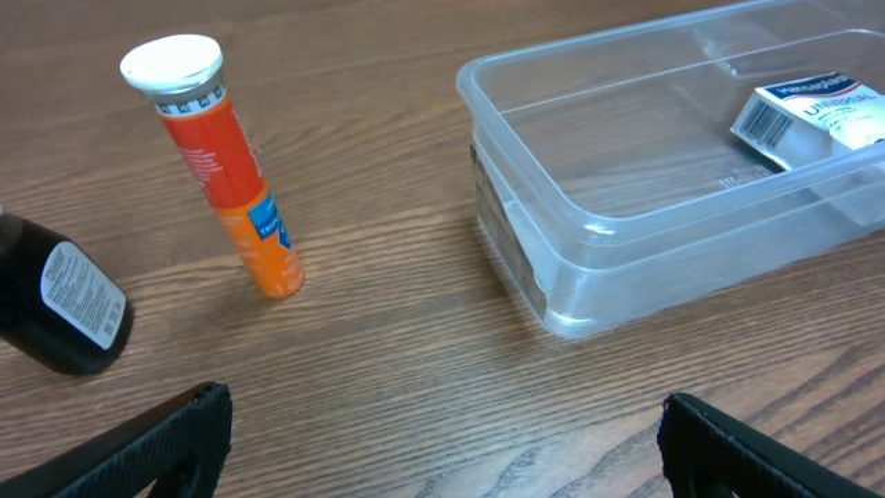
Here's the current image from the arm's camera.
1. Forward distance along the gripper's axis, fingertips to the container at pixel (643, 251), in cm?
10.1 cm.
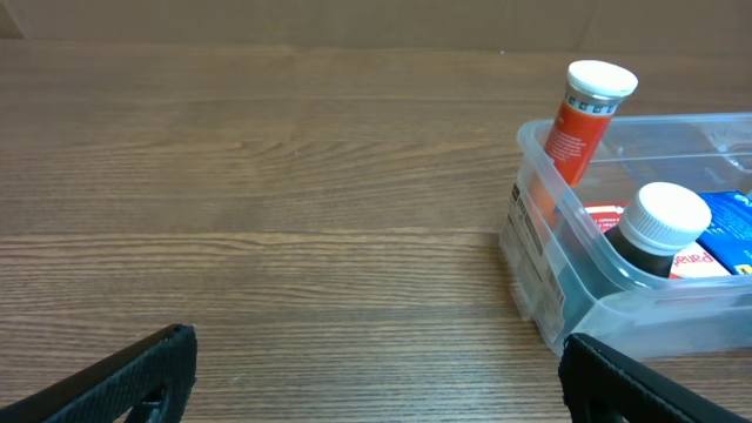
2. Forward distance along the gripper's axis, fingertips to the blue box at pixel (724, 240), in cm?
15.9 cm.
